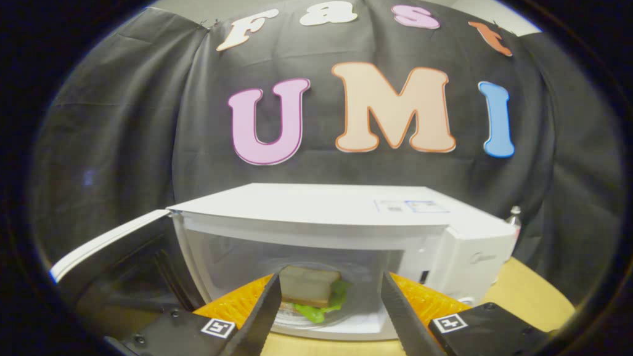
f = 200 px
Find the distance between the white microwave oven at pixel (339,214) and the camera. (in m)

~0.20 m

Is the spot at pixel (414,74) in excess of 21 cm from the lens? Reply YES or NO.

YES

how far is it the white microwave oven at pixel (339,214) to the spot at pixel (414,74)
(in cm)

~57 cm

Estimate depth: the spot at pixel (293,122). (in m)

~0.57 m

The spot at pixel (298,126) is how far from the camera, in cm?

~57 cm

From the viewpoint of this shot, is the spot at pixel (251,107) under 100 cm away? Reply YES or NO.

YES

